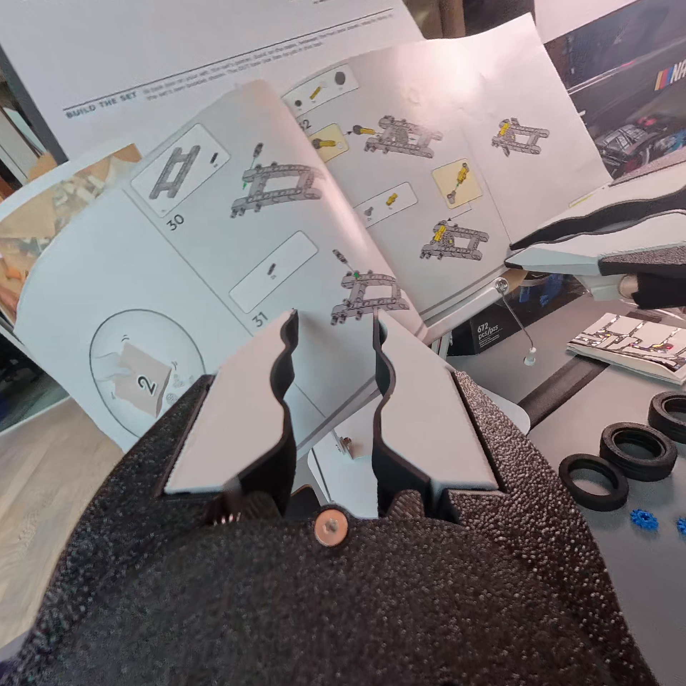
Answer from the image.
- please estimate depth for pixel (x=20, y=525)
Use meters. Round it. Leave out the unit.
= 1.59
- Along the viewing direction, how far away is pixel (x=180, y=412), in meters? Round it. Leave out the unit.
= 0.08
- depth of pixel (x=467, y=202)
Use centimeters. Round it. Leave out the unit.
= 22
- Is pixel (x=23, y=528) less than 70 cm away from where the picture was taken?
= no
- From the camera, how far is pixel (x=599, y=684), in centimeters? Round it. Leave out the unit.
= 4
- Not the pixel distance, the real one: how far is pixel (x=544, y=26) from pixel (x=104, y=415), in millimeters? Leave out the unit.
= 607
